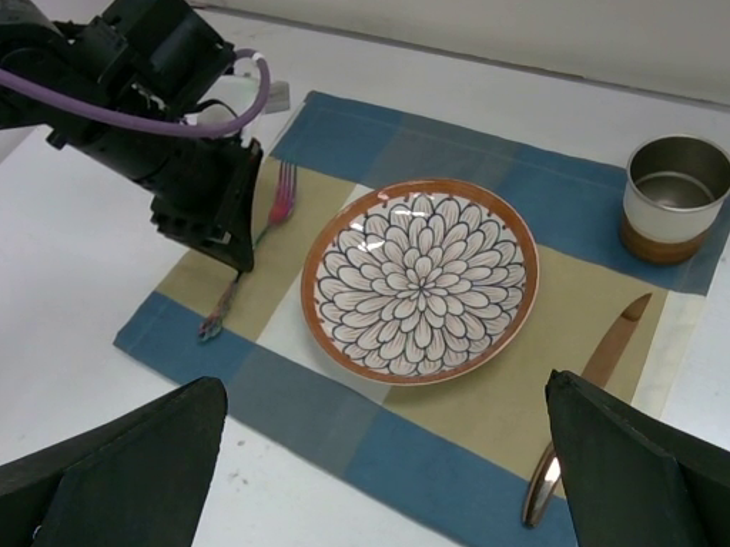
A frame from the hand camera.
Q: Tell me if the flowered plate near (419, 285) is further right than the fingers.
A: yes
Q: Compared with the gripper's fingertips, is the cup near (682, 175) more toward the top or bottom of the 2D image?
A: top
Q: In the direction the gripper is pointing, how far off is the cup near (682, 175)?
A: around 30.3 cm
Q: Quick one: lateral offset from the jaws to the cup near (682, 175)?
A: right 23.7 cm
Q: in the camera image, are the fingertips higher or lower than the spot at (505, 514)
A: higher
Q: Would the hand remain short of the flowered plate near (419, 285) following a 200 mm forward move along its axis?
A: yes
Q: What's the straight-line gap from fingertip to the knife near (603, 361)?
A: around 33.7 cm
